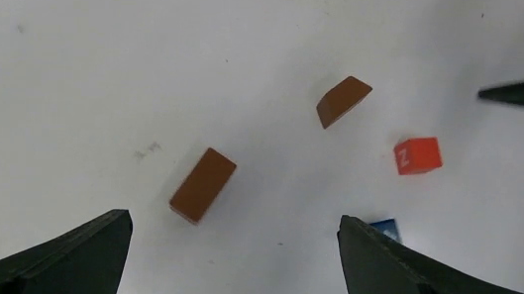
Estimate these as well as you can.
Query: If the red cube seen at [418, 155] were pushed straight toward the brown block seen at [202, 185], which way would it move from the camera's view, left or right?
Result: left
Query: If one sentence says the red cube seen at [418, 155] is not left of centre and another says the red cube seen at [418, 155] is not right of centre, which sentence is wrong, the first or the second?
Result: the second
